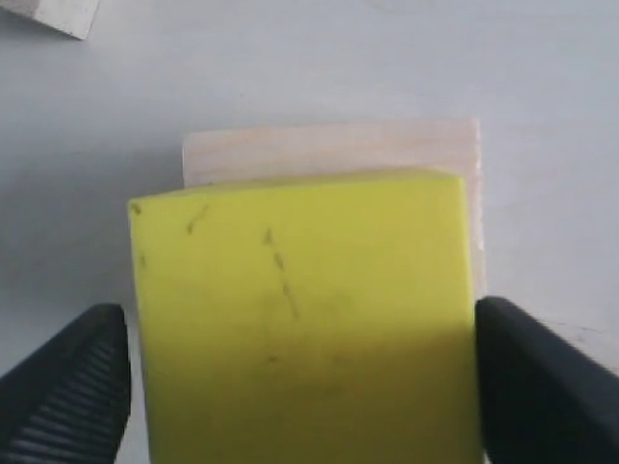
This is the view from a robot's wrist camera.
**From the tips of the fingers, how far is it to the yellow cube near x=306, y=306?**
1.5 centimeters

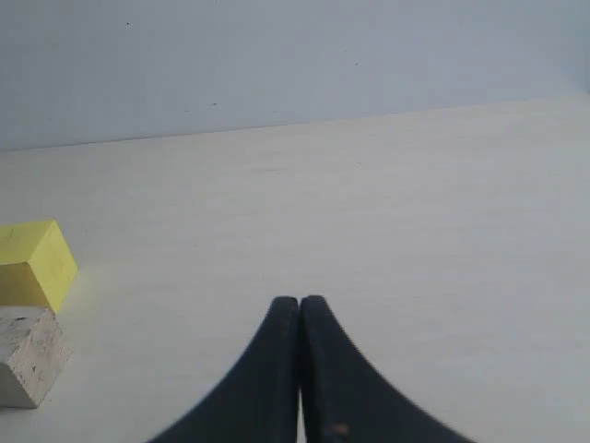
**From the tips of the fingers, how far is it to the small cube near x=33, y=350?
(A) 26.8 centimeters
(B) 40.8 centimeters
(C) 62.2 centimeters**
A

